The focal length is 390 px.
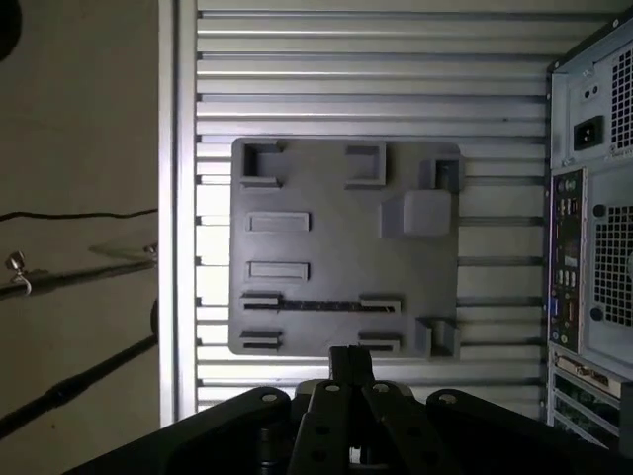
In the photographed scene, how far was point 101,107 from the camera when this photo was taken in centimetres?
117.0

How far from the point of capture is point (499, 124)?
376mm

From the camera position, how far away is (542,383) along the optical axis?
382 millimetres

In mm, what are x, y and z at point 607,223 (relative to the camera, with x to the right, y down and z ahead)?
(222, -14, 295)

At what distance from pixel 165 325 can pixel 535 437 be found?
0.351 m

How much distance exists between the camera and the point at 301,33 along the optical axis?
0.374 meters

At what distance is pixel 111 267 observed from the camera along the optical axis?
646 millimetres

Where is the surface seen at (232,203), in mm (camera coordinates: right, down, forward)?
(-80, -36, 370)

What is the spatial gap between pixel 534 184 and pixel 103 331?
4.030ft

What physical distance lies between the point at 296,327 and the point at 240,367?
6.9cm

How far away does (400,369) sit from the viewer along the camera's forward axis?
14.90 inches

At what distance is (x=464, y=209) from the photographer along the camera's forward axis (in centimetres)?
37.7

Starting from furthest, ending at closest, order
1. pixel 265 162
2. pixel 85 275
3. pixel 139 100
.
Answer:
pixel 139 100
pixel 85 275
pixel 265 162

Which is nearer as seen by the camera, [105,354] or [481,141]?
[481,141]

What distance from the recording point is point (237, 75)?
37.7 centimetres

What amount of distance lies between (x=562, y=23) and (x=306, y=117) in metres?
0.263

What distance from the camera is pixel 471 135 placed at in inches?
14.80

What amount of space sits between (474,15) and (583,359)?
0.327 m

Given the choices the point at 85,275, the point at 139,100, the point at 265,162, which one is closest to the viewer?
the point at 265,162

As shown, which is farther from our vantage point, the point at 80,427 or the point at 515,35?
the point at 80,427

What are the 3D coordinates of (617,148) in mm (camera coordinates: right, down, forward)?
(236, -73, 304)

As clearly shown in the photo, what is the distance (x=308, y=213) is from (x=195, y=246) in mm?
115
